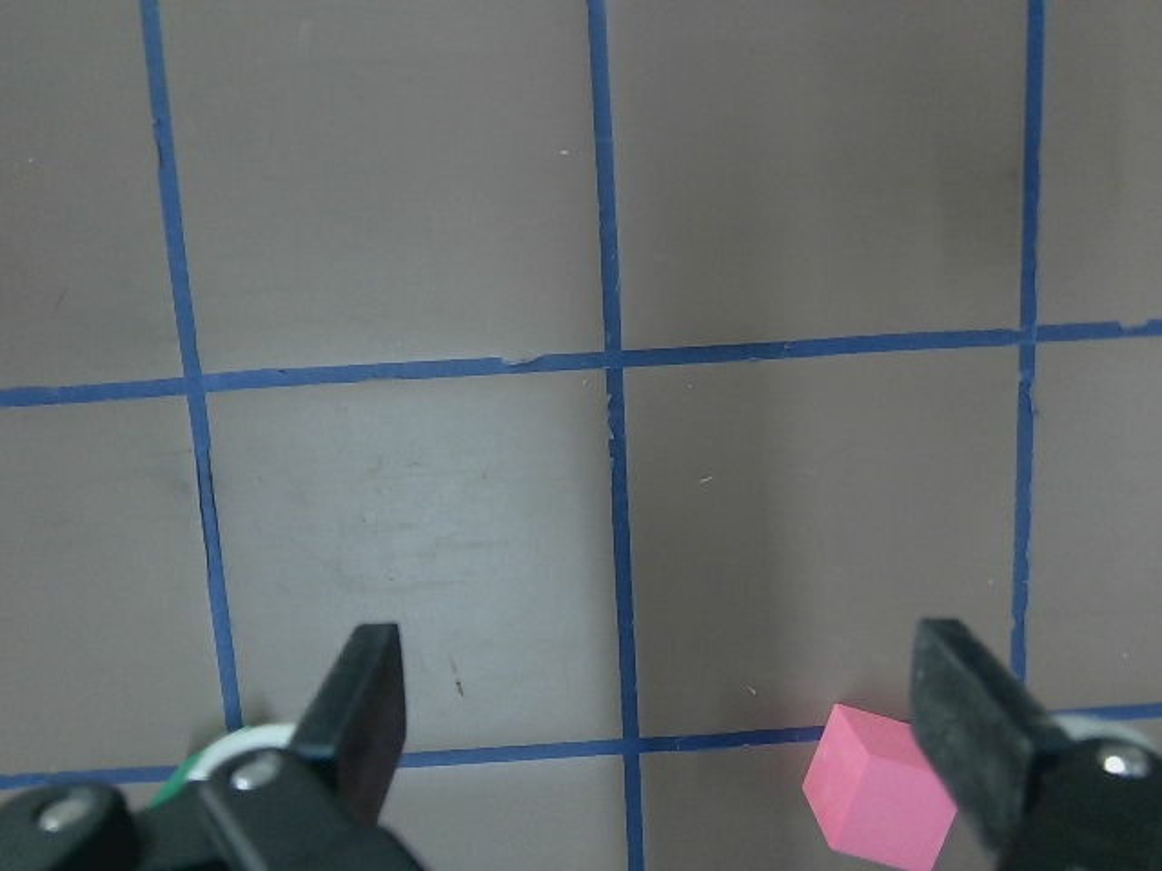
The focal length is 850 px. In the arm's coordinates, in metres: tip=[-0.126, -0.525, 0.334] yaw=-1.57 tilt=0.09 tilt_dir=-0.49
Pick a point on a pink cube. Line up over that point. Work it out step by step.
Pink cube: at (881, 806)
Where the gripper would land: (605, 427)
Gap right in the picture: about 0.146 m
Gap up in the picture: about -0.202 m
Picture right, in the arm's axes = (cos(yaw), sin(yaw)) = (cos(-1.57), sin(-1.57)) = (0.001, -1.000)
Picture up, in the arm's axes = (-sin(yaw), cos(yaw)) = (1.000, 0.001)
Move = gap right * picture right + gap up * picture up = 0.146 * (0.001, -1.000) + (-0.202) * (1.000, 0.001) = (-0.202, -0.146) m
Target = tip + move = (-0.126, -0.525) + (-0.202, -0.146) = (-0.328, -0.671) m
Length of the move = sqrt((-0.202)^2 + (-0.146)^2) = 0.249 m
Lined up to begin with (within 0.02 m)? 0.249 >= 0.02, so no
